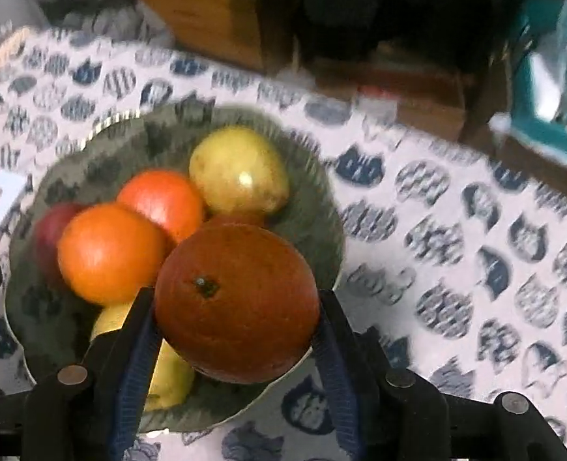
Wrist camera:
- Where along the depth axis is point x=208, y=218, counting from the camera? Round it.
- 28 cm.
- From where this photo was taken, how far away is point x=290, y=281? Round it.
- 10 cm.
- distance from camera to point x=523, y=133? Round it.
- 39 cm.
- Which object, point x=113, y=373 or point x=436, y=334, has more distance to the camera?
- Point x=436, y=334.
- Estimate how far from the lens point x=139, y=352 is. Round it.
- 9 cm.
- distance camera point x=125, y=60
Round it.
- 37 cm.
